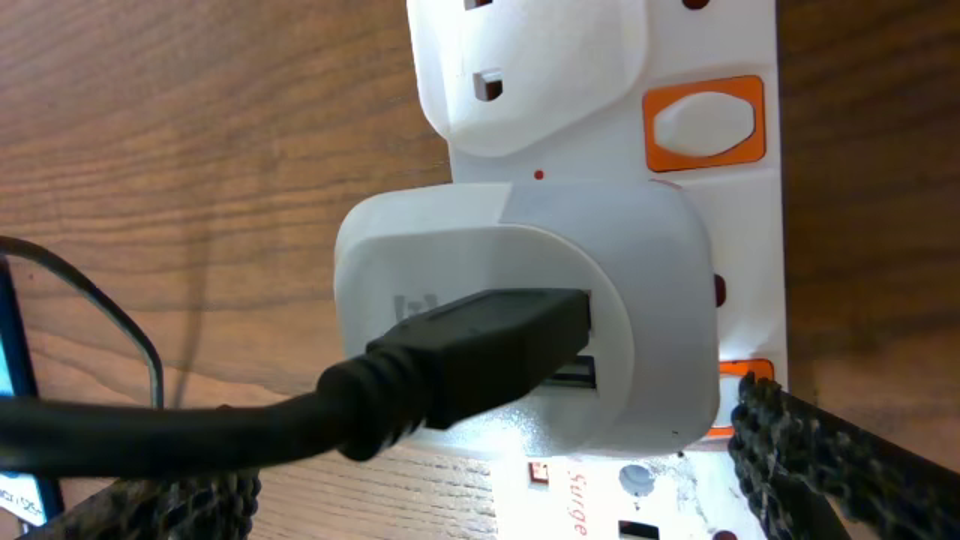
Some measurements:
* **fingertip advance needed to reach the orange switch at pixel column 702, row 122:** 20 millimetres
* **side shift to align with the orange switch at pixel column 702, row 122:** 42 millimetres right
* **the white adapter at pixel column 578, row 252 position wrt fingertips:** 15 millimetres right, then 45 millimetres up, then 9 millimetres back
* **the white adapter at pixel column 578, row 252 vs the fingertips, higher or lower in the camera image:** higher
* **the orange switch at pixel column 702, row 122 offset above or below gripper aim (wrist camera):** 58 millimetres up
